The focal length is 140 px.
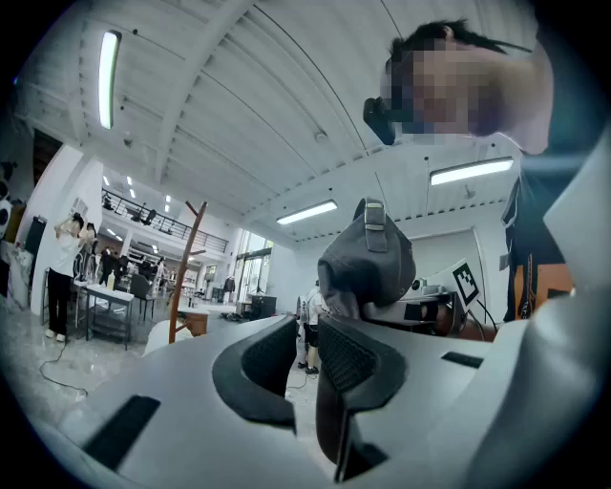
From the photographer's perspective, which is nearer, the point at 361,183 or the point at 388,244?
the point at 388,244

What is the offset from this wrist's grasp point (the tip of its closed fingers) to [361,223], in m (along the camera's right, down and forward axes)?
(0.047, -0.074, 0.027)

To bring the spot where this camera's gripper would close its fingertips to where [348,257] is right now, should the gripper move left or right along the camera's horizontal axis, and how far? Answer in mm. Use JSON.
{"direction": "right", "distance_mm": 32}

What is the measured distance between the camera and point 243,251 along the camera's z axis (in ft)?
16.072

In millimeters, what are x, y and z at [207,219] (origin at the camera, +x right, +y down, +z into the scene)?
(-3546, -896, 4584)

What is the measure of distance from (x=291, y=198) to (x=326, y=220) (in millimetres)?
1059

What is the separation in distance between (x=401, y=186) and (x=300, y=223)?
2.253 m

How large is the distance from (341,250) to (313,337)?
2.366 meters

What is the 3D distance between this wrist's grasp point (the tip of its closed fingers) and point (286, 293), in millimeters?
4301

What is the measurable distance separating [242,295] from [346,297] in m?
5.435

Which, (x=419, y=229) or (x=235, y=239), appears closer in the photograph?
(x=419, y=229)

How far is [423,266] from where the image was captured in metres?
2.501

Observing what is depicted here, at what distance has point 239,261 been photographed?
16.244 ft

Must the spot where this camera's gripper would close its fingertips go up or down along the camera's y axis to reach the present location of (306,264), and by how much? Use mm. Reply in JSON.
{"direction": "down", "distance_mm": 515}

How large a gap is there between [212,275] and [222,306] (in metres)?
1.180

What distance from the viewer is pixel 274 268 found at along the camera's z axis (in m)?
4.640

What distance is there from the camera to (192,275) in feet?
14.615

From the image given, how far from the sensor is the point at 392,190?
2.023 metres

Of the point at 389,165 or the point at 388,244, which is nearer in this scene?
the point at 388,244

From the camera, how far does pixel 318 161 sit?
1.723m

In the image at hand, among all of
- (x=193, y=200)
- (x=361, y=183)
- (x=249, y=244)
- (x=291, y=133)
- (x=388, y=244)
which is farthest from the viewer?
(x=249, y=244)

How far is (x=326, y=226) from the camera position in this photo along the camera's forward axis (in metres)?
3.462

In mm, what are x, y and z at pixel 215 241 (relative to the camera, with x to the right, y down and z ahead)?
(-3324, -103, 4786)

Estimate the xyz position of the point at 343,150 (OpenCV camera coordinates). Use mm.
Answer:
(443, -1116, 1513)

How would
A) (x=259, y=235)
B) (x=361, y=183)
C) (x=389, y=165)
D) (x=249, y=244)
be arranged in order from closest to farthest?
1. (x=389, y=165)
2. (x=361, y=183)
3. (x=259, y=235)
4. (x=249, y=244)

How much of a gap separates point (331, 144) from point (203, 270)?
18.396ft

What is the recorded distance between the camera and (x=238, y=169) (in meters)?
1.905
